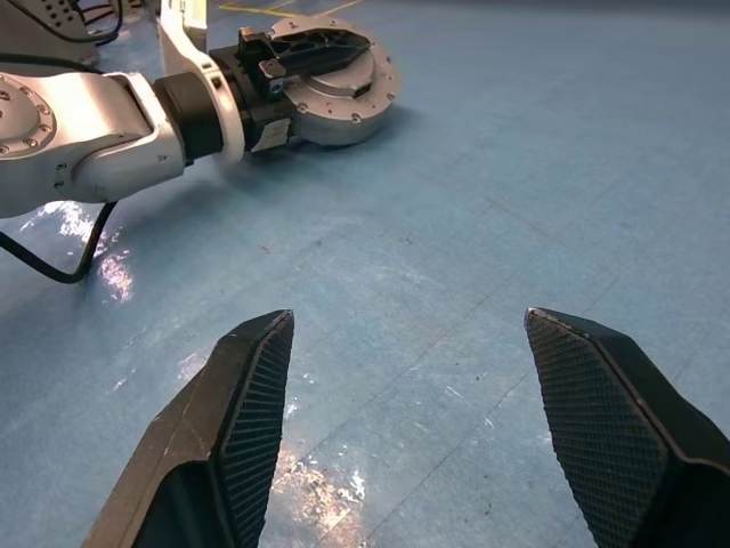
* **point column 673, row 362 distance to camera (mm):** 179
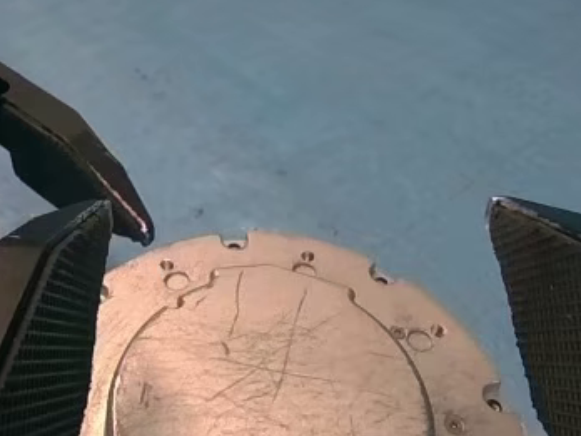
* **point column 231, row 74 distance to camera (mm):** 285
